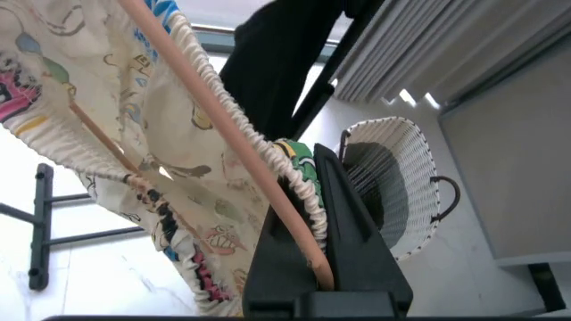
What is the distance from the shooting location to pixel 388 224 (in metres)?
1.635

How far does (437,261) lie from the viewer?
226.2cm

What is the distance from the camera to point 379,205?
179.3cm

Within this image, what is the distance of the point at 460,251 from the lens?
2.362 m
